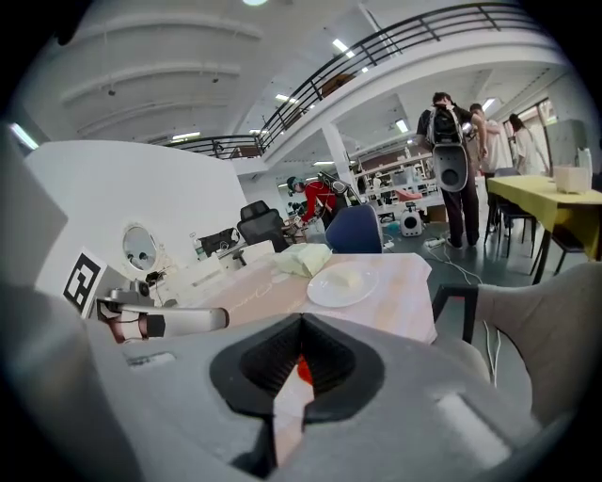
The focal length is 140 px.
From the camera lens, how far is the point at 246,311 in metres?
0.306

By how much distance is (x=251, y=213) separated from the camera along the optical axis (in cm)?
151.6

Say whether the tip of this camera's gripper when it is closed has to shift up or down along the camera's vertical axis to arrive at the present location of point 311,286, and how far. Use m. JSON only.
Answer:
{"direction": "down", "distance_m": 0.047}

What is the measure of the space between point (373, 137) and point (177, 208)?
4.739 meters

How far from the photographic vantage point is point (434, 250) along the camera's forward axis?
1266mm

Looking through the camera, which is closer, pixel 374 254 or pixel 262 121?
pixel 374 254

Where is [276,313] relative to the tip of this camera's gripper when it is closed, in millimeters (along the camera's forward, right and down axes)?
(163, -44, 92)

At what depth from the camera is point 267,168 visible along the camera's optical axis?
3.901 meters

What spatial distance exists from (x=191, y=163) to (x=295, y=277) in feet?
7.671

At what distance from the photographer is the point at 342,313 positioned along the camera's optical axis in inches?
8.22

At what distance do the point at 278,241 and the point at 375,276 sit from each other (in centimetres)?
137.8

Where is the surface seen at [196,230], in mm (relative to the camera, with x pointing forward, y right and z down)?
(1666, -1414, -154)

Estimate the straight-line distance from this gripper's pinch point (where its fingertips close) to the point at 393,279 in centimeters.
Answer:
22.5

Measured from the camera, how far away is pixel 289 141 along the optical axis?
3.027 metres

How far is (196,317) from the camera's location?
0.336ft

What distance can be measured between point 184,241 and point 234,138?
3611 millimetres

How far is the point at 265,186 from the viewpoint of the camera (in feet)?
15.346

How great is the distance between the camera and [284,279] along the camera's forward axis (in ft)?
1.317

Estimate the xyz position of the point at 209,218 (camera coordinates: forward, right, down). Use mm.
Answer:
(1787, -1287, -319)

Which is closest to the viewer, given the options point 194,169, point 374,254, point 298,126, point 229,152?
point 374,254

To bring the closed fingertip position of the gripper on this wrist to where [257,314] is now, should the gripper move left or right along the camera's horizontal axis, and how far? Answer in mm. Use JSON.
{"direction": "left", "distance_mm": 88}

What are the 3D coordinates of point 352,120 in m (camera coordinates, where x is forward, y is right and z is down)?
(2.322, 1.056, -2.511)

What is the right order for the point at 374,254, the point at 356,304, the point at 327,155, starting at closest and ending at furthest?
the point at 356,304 → the point at 374,254 → the point at 327,155

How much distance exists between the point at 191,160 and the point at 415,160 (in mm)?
3500

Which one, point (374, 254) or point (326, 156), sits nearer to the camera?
point (374, 254)

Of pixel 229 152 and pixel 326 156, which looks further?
pixel 326 156

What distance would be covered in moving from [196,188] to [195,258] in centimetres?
96.8
